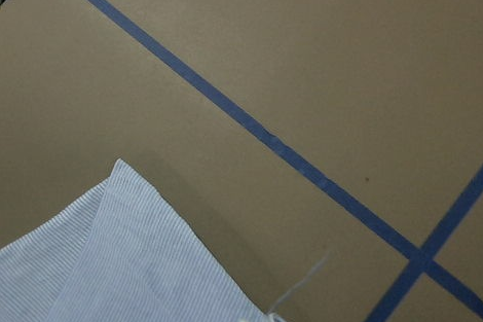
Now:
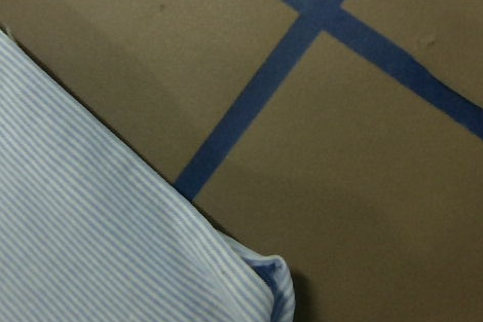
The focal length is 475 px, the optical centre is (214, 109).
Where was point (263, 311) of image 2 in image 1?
out of view
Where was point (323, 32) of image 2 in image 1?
[423, 273]
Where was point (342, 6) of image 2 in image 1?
[434, 260]
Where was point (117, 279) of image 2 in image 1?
out of view
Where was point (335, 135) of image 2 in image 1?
out of view
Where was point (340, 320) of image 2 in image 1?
out of view
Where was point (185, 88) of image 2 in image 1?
[340, 299]
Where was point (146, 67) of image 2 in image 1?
[314, 282]
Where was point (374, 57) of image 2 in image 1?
[454, 292]
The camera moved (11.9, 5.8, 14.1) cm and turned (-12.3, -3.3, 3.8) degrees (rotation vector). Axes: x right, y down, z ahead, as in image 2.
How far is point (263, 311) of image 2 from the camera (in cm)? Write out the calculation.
In image 1: out of view, so can't triangulate
Depth by eye ≈ 16.0 cm
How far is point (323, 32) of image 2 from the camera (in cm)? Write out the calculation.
In image 1: (423, 273)
Lens distortion: small
With the camera's turn undone = (423, 273) rotated by (12.3, 3.3, -3.8) degrees = (453, 154)
Disparity in x = 453 − 323 = 130 px
Pixels from centre = 453 − 214 = 239 px
Depth = (focal length × move right − pixels from centre × move ahead) ÷ disparity = (475 × 11.9 − 239 × 14.1) ÷ 130 = (5652.5 − 3369.9) ÷ 130 = 2282.6 ÷ 130 = 17.6 cm
